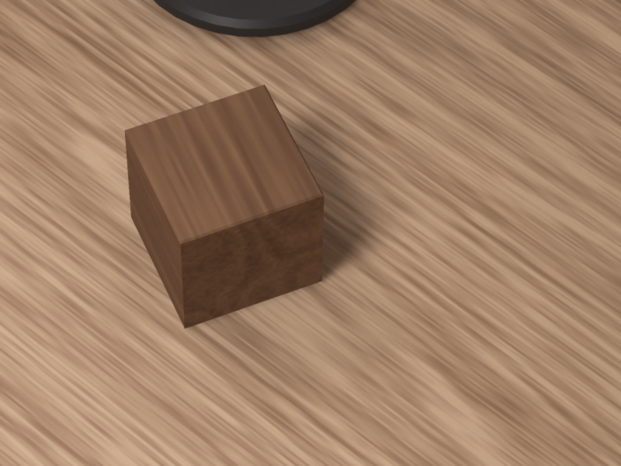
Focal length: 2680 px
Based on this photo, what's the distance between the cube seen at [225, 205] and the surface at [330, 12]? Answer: Around 11.5 centimeters.
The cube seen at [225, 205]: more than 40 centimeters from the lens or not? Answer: Yes.
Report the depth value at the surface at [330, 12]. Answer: Around 84.5 centimeters.
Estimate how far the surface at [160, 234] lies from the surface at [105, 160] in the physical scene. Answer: Around 5.6 centimeters.
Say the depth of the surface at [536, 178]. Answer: Around 81.4 centimeters.
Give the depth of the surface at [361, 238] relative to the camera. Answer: Around 80.0 centimeters.
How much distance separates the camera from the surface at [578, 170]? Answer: Around 81.6 centimeters.
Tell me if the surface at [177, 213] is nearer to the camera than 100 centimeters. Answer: Yes.
